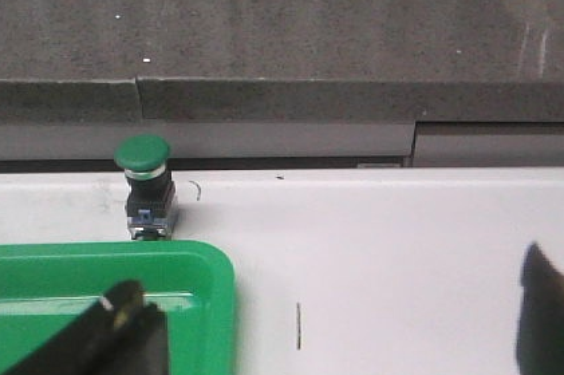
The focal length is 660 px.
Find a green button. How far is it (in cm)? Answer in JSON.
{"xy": [145, 152], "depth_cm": 47.2}
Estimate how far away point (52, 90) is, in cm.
51.3
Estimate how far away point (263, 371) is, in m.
0.413
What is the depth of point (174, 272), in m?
0.454
